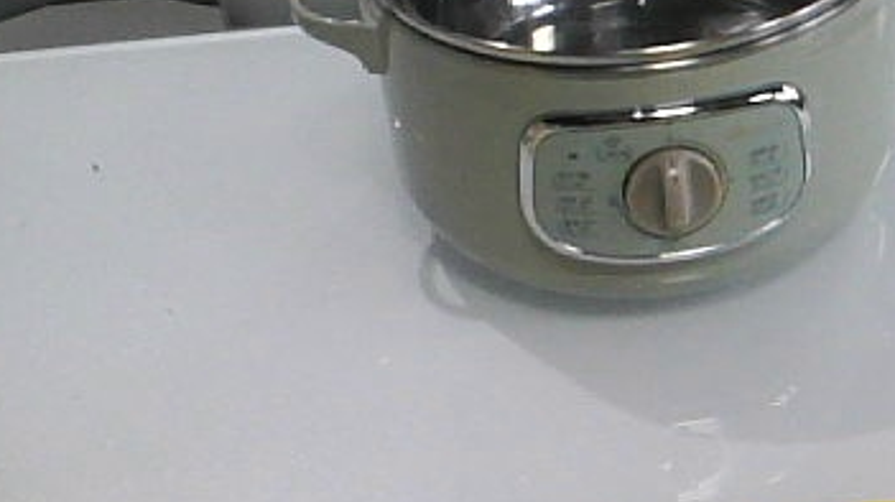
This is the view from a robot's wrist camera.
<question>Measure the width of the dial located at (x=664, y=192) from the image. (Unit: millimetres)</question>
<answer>About 41 millimetres across.</answer>
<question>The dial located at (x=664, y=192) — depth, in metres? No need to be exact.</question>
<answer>Maybe 0.51 metres.</answer>
